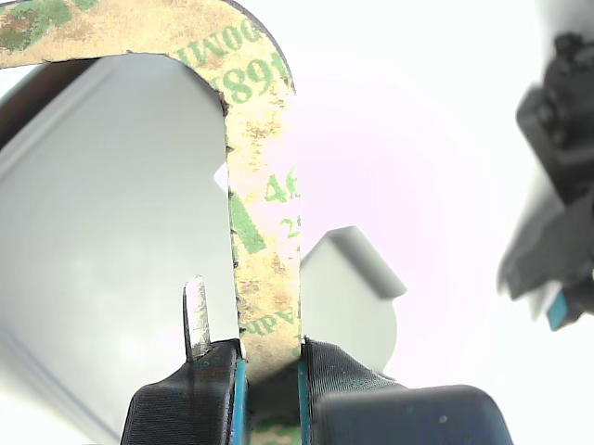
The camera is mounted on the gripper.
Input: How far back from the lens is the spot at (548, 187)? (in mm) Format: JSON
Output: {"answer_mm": 574}
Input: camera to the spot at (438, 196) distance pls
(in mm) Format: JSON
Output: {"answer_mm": 487}
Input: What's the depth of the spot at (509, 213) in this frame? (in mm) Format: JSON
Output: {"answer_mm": 535}
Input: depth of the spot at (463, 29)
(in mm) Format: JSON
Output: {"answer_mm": 526}
